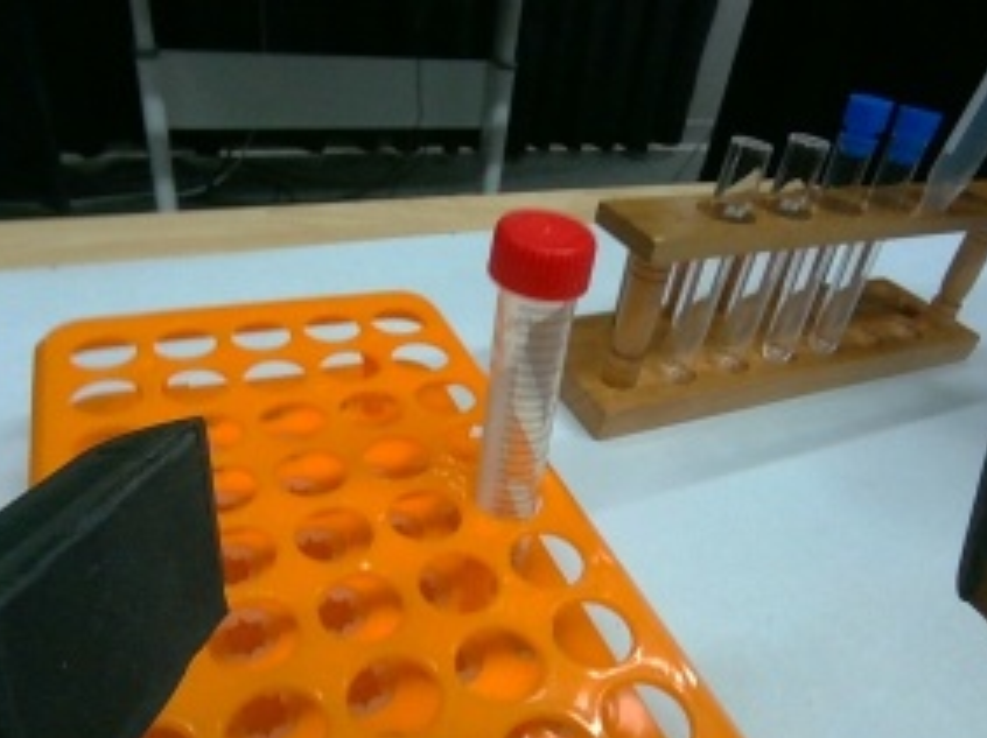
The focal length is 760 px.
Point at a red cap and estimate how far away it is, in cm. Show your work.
Position in the image: (540, 260)
Opposite edges: (492, 244), (591, 264)
Span in the image = √((591 - 492)² + (264 - 244)²) = 101 px
Physical span ≈ 2.0 cm
Distance from the camera = focal length · physical span / span in the image = 760 · 2.0 / 101 = 15.0 cm
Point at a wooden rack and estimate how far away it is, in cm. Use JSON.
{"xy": [908, 337], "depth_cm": 38.7}
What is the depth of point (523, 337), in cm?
16.1
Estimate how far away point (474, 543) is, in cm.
18.2
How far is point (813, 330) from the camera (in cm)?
36.1
